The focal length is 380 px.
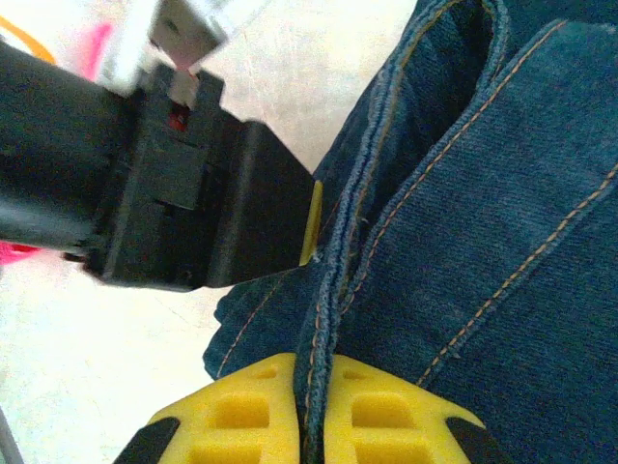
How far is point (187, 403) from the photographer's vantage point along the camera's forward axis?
0.222 feet

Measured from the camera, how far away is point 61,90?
0.101m

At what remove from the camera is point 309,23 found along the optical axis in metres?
0.223

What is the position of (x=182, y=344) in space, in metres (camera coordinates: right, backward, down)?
(-0.074, -0.230, 0.067)

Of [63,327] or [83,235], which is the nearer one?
[83,235]

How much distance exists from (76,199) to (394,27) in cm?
17.9

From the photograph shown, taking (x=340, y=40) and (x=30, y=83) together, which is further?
(x=340, y=40)

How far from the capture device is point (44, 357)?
281 millimetres

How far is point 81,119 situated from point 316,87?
0.466 feet

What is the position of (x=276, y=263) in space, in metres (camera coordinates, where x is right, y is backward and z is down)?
(-0.010, -0.135, 0.011)

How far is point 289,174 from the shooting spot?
0.138 meters

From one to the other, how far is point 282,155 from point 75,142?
0.063 m

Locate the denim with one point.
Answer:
(483, 223)

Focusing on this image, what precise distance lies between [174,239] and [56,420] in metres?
0.248

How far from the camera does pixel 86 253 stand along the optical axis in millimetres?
111

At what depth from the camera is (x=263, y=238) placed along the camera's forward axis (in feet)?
0.423

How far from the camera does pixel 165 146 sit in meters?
0.094

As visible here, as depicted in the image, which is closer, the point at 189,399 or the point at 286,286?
the point at 189,399
